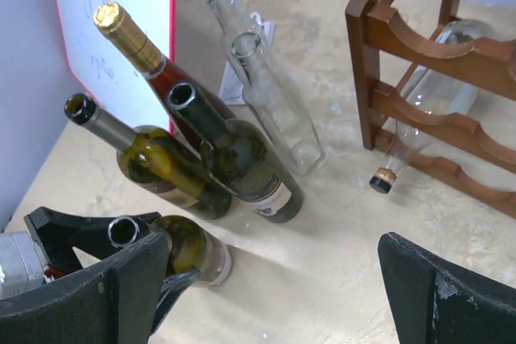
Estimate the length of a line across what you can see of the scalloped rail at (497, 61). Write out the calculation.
True size ≈ 3.6 cm
Endpoints: (487, 89), (504, 43)
Size in pixels = √((504 - 487)² + (89 - 43)²) = 49 px
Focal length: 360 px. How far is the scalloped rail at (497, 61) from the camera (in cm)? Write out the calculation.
Depth = focal length × true size / size in pixels = 360 × 3.6 / 49 = 26.4 cm
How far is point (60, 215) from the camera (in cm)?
31.5
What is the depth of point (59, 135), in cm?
79.1
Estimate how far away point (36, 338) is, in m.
0.07
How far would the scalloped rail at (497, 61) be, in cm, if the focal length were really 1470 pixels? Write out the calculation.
Depth = focal length × true size / size in pixels = 1470 × 3.6 / 49 = 108.0 cm
